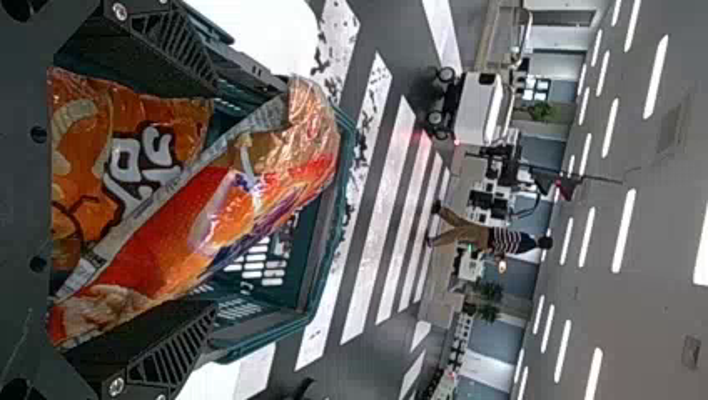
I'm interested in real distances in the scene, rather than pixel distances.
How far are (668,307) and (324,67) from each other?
402.2 cm

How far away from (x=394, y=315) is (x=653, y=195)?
3.608m

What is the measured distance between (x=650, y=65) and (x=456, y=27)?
147.92 inches

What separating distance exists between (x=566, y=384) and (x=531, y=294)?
19.954ft

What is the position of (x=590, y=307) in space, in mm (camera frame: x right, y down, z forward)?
(3975, 1846, 6046)

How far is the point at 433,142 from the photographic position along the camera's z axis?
4640mm

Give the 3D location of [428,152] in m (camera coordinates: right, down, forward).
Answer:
(0.920, -0.571, 4.505)

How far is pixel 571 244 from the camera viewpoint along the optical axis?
27.957ft

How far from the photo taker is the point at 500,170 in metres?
8.551

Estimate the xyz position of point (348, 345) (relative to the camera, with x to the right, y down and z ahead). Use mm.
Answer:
(-55, 1343, 3280)

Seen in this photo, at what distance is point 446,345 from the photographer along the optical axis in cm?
1210.1

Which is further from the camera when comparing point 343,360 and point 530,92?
point 530,92

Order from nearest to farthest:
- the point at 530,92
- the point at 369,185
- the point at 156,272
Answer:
the point at 156,272 → the point at 369,185 → the point at 530,92

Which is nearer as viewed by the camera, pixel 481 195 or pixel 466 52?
pixel 466 52

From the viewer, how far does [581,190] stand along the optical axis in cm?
869.4

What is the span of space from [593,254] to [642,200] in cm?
208.6

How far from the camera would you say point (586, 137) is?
9.485m

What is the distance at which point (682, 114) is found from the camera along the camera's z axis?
4172 millimetres

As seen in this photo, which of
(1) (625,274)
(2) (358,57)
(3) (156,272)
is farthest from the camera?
(1) (625,274)

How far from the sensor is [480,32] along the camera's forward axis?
599.7 cm

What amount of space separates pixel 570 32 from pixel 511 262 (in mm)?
8332

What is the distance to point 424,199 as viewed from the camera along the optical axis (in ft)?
15.928

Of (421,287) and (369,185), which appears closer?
(369,185)
